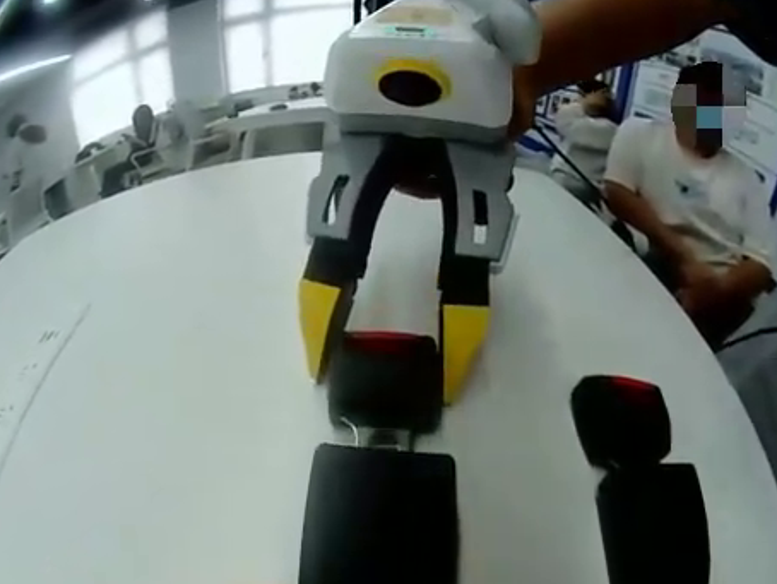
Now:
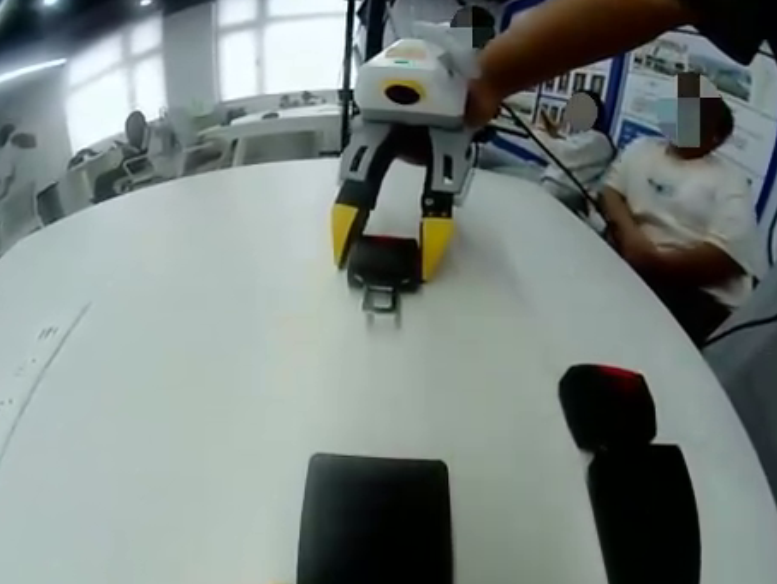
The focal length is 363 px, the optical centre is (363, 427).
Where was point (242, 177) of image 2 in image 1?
[249, 170]
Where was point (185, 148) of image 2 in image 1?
[193, 140]
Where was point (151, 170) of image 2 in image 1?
[159, 163]
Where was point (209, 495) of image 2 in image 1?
[211, 511]
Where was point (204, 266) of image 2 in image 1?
[208, 266]
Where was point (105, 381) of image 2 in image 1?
[107, 388]
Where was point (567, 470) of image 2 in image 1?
[577, 486]
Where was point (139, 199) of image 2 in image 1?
[144, 195]
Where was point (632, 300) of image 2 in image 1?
[647, 302]
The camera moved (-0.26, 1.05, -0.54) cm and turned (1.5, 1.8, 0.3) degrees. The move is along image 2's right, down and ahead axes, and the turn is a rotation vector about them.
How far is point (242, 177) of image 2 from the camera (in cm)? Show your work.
Same point in image 1: (249, 170)
Lens distortion: too large to triangulate
Estimated depth ≈ 46.6 cm
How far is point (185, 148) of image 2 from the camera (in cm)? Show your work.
Same point in image 1: (193, 140)
Lens distortion: too large to triangulate
Estimated depth ≈ 152.6 cm
